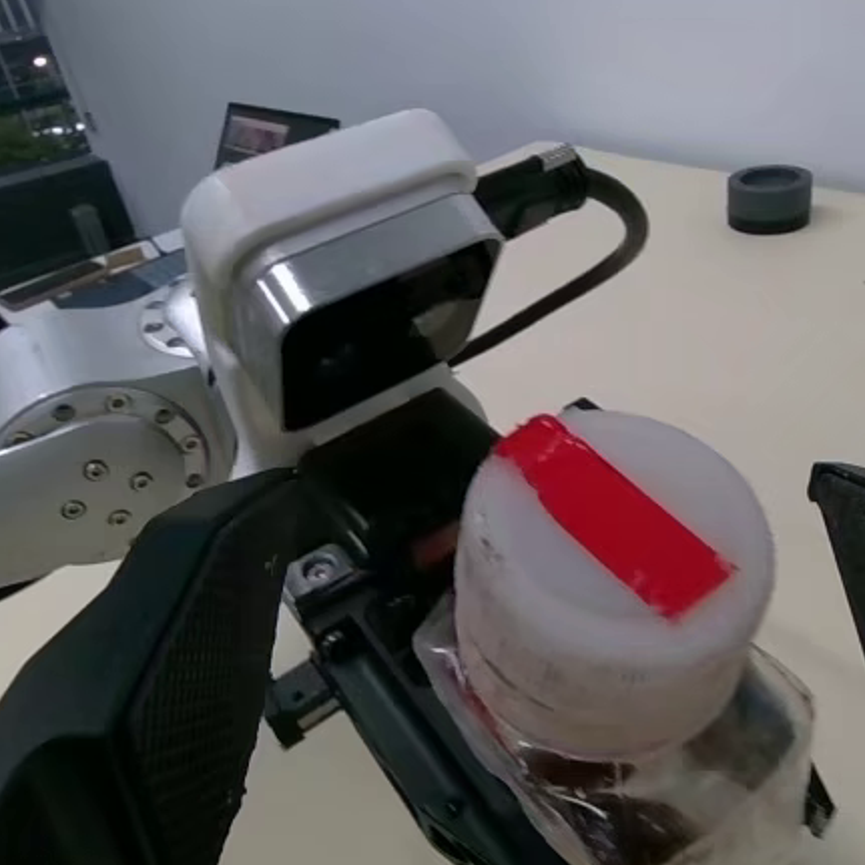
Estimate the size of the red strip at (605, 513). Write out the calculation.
Physical size ≈ 3.6 cm
Edges: (509, 434), (705, 597)
Size in pixels = √((705 - 509)² + (597 - 434)²) = 255 px
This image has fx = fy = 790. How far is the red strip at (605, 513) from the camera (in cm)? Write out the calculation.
Depth = focal length × physical size / size in pixels = 790 × 3.6 / 255 = 11.2 cm
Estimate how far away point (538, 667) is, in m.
0.108
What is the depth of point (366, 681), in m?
0.158
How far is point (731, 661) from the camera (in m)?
0.110
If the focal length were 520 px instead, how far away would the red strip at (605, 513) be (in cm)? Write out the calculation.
Depth = focal length × physical size / size in pixels = 520 × 3.6 / 255 = 7.3 cm
